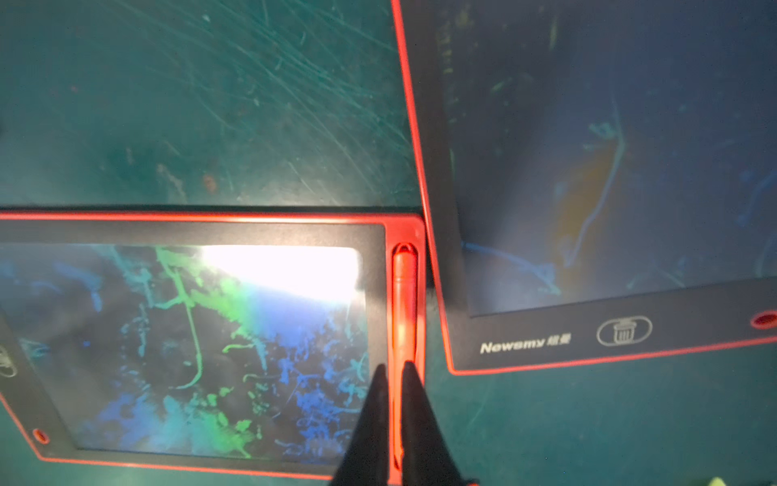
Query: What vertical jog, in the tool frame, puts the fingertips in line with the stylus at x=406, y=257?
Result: It's 32 millimeters up in the gripper's frame.
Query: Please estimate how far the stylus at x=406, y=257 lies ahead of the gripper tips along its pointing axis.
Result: Looks like 29 millimeters.
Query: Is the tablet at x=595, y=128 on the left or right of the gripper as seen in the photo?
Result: The tablet at x=595, y=128? right.
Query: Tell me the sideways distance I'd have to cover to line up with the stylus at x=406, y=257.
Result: 2 millimeters right or so.
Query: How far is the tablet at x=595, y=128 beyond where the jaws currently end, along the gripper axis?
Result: Roughly 35 millimeters.
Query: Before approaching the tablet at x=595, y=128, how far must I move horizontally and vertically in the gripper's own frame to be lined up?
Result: It's 65 millimeters right and 75 millimeters up.
